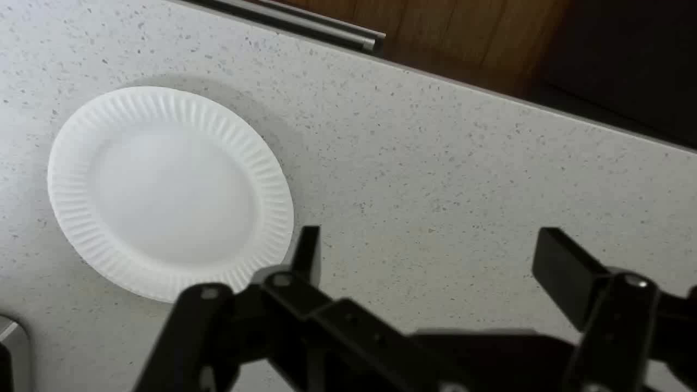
If I'm looking through this camera, how far away is the surface at (609, 177) (centimetres)?
Answer: 38.2 cm.
What's the z-distance of the surface at (410, 257) from the camera (centimetres)?
Answer: 42.3 cm.
what is distance of the surface at (255, 349) to the camera
I need it in centimetres.
Answer: 11.5 cm.
Which one's nearer, the surface at (71, 216) or the surface at (406, 331)?
Answer: The surface at (71, 216).
Less than 200 cm between the lens and the surface at (463, 46)? True or false?
Answer: True.
In this image, is the surface at (22, 337) over 100 cm away from the camera? True or false?
Answer: False.
